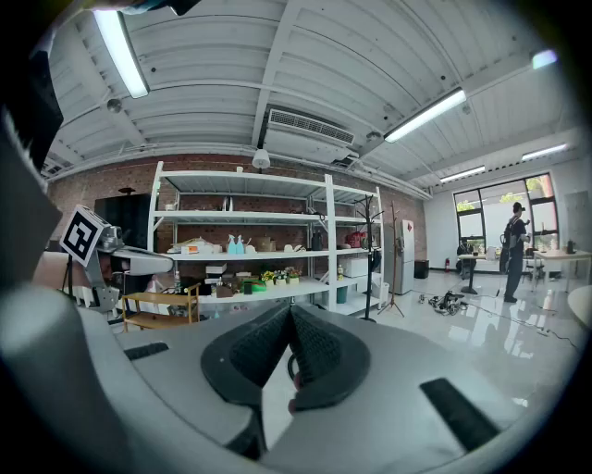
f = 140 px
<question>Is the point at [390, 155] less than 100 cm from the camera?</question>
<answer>no</answer>
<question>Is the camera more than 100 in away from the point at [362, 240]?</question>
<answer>no</answer>
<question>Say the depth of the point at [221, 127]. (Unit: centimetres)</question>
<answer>165.0 cm</answer>
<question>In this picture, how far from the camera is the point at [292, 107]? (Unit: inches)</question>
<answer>57.9 in</answer>
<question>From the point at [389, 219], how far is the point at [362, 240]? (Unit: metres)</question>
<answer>1.860 m</answer>
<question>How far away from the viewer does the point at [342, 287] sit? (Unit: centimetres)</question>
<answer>193.1 cm</answer>
